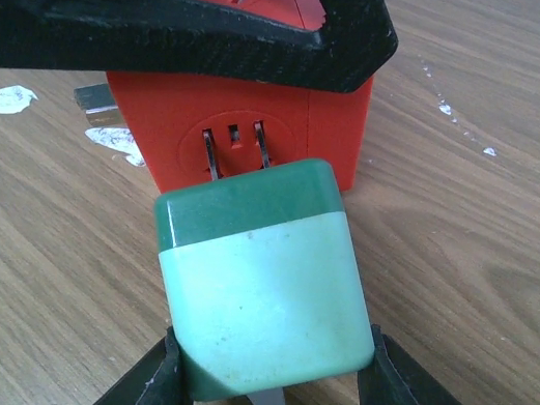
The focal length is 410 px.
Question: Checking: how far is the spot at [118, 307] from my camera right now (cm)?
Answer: 12.3 centimetres

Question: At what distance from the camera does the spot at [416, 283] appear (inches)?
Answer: 4.8 inches

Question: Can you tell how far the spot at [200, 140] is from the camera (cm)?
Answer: 10.1 centimetres

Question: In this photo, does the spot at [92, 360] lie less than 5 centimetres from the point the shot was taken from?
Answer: No

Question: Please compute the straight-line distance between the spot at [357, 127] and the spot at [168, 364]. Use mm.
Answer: 71 millimetres

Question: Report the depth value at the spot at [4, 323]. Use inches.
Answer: 4.8 inches

